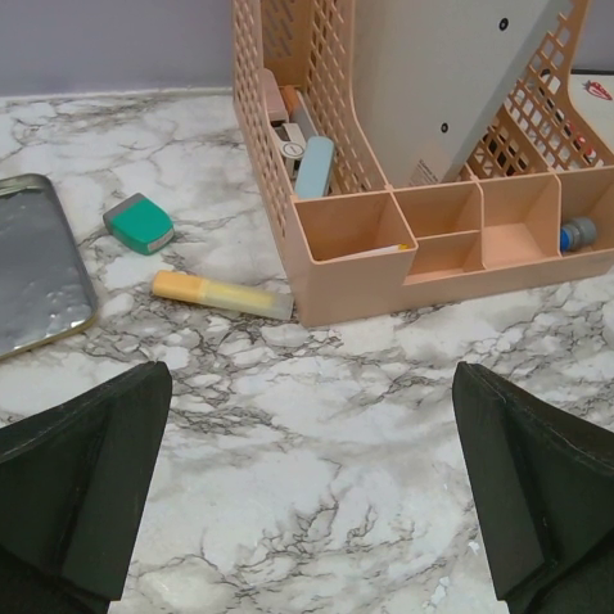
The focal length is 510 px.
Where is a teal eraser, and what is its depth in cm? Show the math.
Pixel: (136, 221)
Endpoints: (119, 204), (162, 247)
Apparent size = sqrt((162 - 119)^2 + (247 - 204)^2) = 61 px
True size ≈ 5.6 cm
Depth = focal length * true size / apparent size = 510 * 5.6 / 61 = 46.8 cm
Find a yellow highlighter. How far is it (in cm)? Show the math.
Pixel: (184, 287)
Endpoints: (153, 281), (292, 308)
Apparent size = sqrt((292 - 153)^2 + (308 - 281)^2) = 142 px
True size ≈ 11.7 cm
Depth = focal length * true size / apparent size = 510 * 11.7 / 142 = 42.0 cm
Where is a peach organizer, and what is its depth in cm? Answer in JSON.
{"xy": [481, 234], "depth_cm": 43.4}
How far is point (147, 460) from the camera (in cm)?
13.2
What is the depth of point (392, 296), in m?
0.428
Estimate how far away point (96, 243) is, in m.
0.452
